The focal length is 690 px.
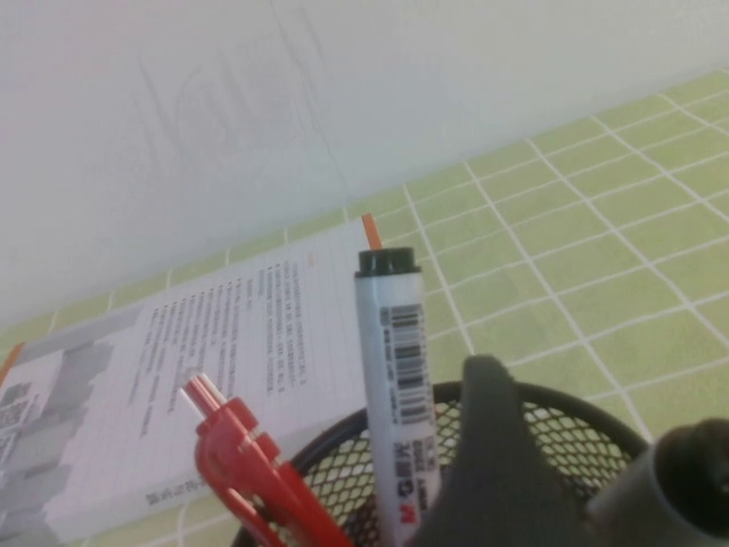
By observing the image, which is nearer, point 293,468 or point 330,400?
point 293,468

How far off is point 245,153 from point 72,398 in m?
0.213

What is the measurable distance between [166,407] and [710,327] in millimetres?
257

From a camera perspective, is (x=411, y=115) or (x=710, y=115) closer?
(x=710, y=115)

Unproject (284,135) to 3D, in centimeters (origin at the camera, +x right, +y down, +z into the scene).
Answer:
(-5.2, -10.7, 50.2)

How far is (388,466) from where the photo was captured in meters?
0.150

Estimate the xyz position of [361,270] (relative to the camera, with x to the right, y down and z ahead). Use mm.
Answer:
(1, -2, 155)

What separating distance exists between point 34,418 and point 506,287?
27.1cm

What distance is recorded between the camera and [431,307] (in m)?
0.375

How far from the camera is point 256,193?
52.4cm

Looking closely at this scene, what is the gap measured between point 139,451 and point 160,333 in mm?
106

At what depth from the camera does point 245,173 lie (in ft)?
1.691

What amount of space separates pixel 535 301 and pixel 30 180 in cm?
37.5

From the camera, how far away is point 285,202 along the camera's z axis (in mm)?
529

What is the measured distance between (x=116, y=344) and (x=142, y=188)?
0.140 meters

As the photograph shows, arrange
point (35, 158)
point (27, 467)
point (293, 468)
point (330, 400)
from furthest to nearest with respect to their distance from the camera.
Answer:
point (35, 158)
point (27, 467)
point (330, 400)
point (293, 468)

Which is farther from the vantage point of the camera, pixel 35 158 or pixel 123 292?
pixel 123 292

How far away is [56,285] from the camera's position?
55.4cm

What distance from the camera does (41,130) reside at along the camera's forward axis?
0.489 m

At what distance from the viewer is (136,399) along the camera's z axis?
0.370m

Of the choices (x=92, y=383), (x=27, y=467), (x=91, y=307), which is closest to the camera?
(x=27, y=467)

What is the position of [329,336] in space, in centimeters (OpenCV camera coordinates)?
(-1.3, 2.9, 35.6)

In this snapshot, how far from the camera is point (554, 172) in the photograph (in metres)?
0.456
